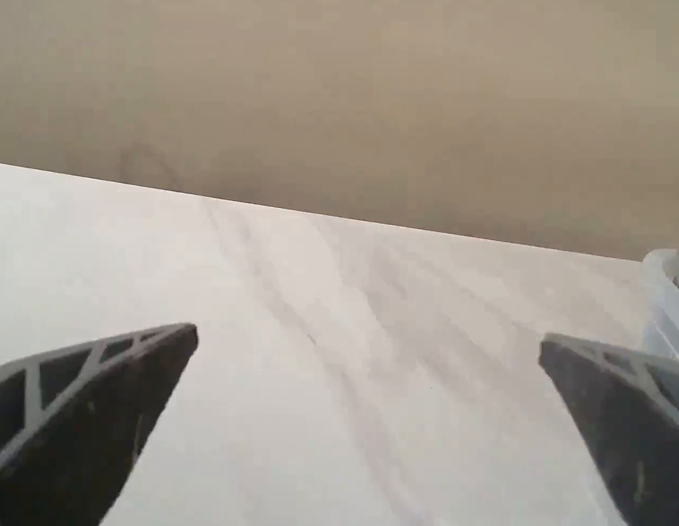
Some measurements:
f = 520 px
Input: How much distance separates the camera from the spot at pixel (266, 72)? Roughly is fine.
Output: Its depth is about 99 cm.
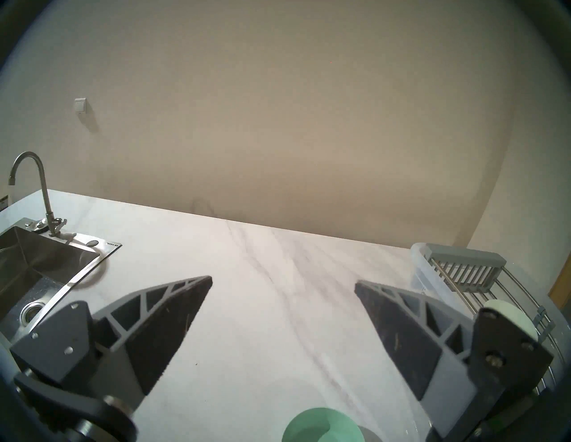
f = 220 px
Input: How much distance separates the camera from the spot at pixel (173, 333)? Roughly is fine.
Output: Its depth is about 8 cm.
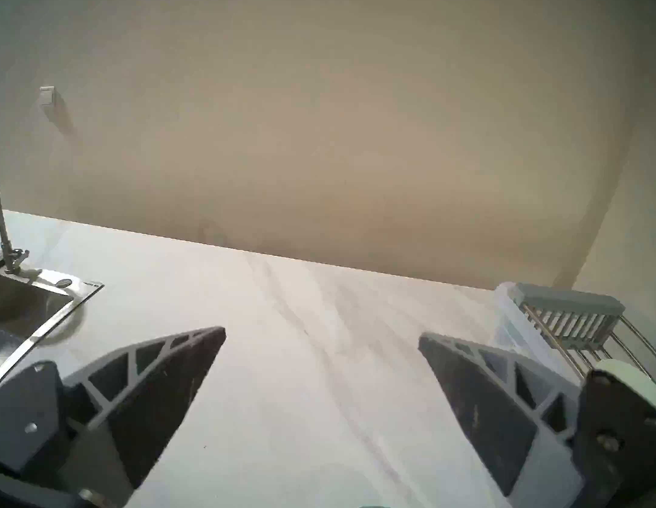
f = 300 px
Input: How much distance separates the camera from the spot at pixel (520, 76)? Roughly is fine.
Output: Its depth is about 85 cm.
